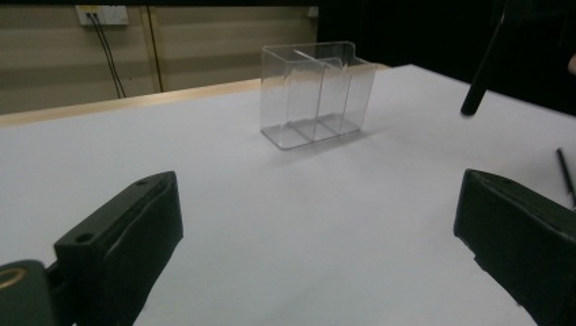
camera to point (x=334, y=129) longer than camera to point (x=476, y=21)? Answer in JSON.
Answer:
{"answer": false}
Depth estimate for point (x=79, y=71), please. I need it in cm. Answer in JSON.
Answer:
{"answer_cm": 119.8}
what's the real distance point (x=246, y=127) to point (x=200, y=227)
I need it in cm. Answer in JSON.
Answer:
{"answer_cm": 17.3}
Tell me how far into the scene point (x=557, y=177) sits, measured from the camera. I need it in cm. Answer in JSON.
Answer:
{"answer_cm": 33.5}
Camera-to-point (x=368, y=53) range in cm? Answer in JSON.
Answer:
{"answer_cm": 129.0}
